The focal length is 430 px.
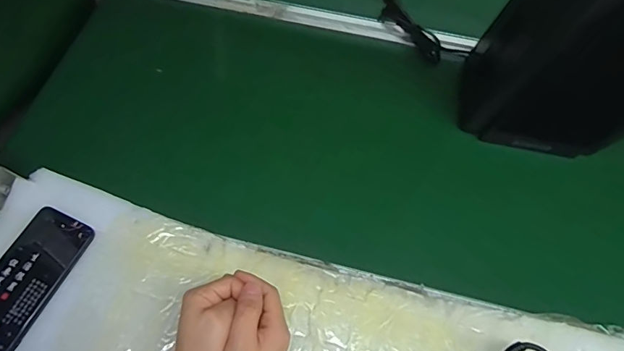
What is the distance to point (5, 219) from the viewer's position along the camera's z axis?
48.0cm

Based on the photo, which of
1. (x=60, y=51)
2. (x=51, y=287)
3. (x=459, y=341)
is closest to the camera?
(x=51, y=287)

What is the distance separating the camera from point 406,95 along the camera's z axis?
0.80 m

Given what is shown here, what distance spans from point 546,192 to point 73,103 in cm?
74.9

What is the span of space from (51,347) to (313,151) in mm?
546

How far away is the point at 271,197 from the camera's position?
84.8 centimetres

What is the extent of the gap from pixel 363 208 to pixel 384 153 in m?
0.11

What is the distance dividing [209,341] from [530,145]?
1.713ft

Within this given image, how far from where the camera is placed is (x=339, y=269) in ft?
1.75

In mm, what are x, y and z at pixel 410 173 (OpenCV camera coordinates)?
(176, -6, 830)

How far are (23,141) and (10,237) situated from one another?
0.18 m

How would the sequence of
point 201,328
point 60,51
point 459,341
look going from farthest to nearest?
point 60,51, point 459,341, point 201,328

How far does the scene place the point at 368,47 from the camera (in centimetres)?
76.5

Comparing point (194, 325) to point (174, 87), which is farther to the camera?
point (174, 87)

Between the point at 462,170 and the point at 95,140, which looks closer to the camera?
the point at 95,140

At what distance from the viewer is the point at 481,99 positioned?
0.63m

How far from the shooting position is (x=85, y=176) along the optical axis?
26.99 inches

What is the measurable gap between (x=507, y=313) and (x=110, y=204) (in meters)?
0.48

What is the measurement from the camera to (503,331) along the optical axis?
51.3 centimetres

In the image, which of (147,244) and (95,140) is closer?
(147,244)

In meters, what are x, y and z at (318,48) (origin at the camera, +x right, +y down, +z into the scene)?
(0.009, -0.227, 0.772)

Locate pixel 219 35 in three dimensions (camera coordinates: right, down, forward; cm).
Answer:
(-15.8, -23.8, 71.1)

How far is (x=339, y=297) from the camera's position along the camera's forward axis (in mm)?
504
